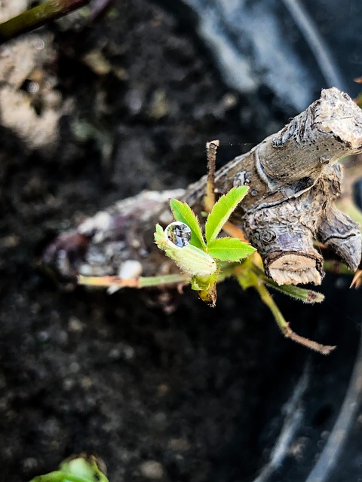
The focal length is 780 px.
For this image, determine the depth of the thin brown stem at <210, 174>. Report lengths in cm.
19.4 cm
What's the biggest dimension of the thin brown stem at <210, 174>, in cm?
1.7 cm
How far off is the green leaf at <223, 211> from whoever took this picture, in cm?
17.2 cm
